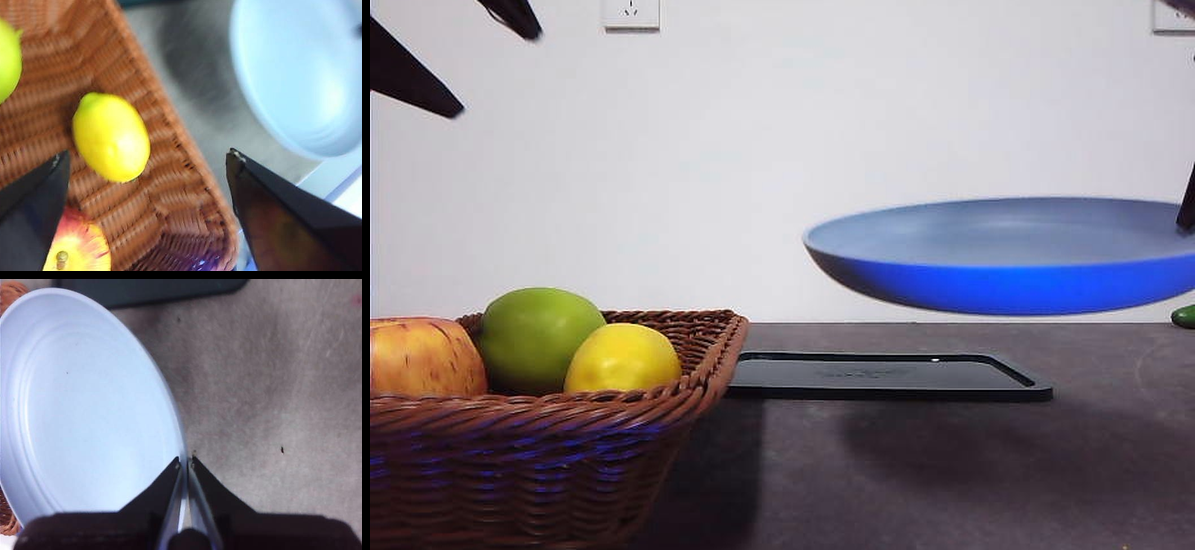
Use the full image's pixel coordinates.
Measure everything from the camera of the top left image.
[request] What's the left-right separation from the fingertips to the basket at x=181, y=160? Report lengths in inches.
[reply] 1.1 inches right
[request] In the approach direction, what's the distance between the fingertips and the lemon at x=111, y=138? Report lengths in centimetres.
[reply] Around 11.9 centimetres
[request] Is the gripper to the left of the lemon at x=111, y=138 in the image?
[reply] No
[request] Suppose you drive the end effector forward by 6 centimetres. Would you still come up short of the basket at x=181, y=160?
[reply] Yes
